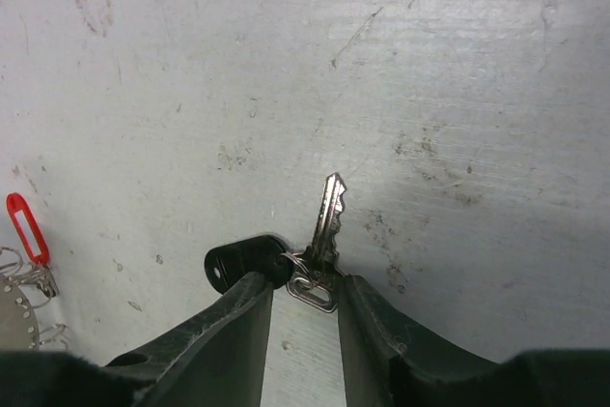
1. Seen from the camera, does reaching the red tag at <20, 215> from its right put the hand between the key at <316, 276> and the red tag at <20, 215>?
yes
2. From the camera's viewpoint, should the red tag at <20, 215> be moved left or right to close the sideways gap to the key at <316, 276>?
right
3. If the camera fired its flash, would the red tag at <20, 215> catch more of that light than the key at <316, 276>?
no
